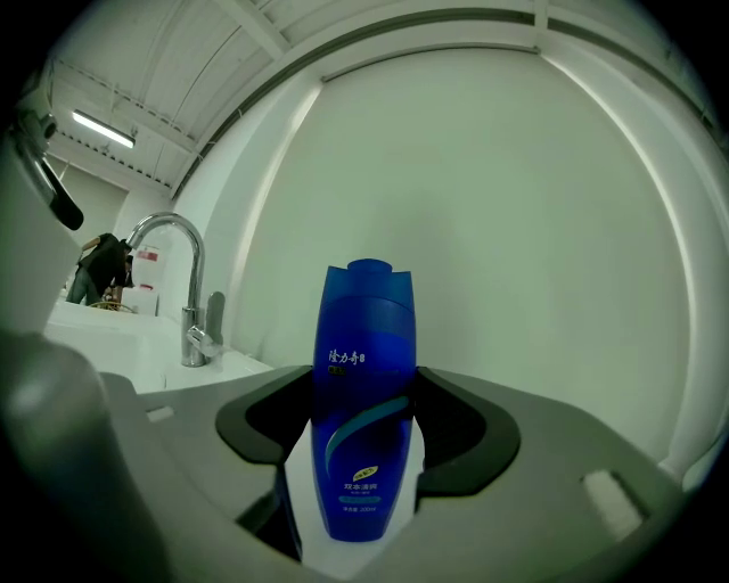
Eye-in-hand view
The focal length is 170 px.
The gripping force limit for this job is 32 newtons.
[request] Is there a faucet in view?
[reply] Yes, there is a curved chrome faucet on the left.
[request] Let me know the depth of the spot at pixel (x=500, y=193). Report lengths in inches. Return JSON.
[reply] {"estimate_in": 10.8}
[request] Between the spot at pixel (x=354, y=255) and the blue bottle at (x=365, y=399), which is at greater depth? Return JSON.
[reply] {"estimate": "spot at pixel (x=354, y=255)"}
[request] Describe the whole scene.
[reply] A gripper's dark pads are on either side of a blue bottle with white lettering, in front of a plain pale wall. To the left there is a white sink with a curved chrome faucet, and a person in dark clothing is bending over in the background. A bright strip light hangs from the white ceiling.
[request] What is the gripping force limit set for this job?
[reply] The gripping force limit is 32 newtons.
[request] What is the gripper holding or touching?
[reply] A blue bottle.
